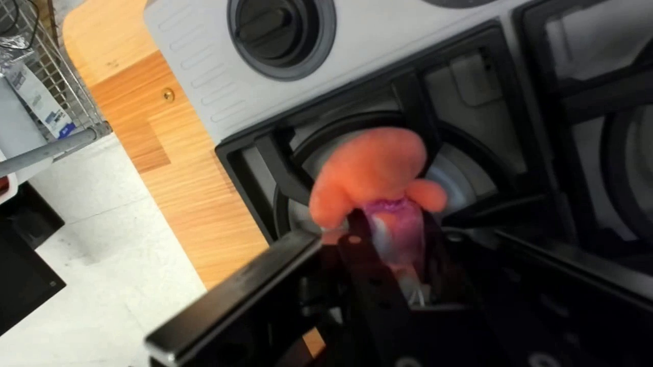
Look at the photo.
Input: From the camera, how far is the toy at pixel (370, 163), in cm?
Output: 14.0cm
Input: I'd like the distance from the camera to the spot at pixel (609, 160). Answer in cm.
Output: 13.0cm
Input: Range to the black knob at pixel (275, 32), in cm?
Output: 15.5cm
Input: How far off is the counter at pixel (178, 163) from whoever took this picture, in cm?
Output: 23.5cm
